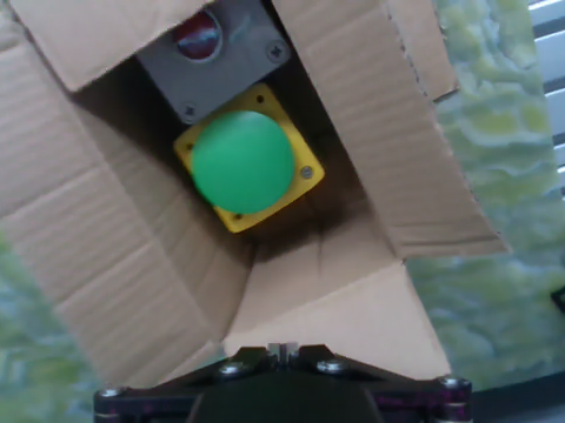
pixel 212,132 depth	11.8 in
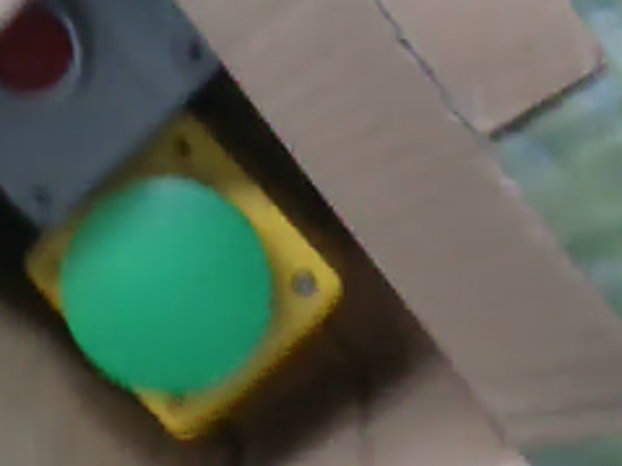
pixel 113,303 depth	12.3 in
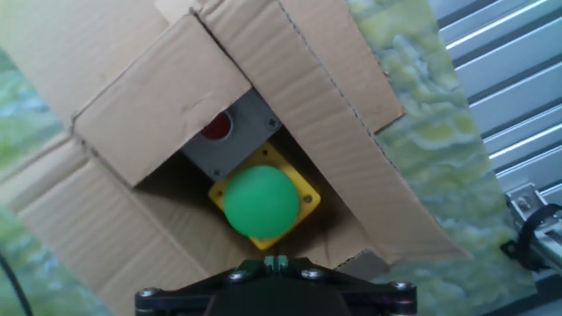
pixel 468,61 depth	14.2 in
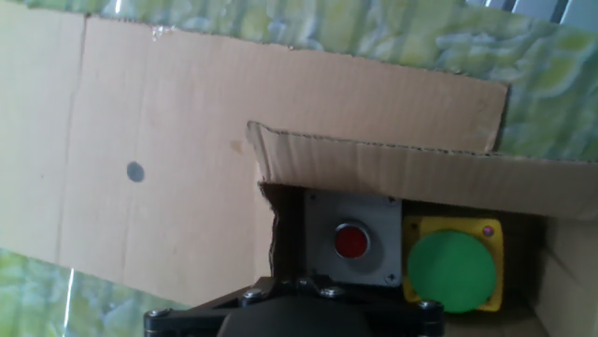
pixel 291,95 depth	15.6 in
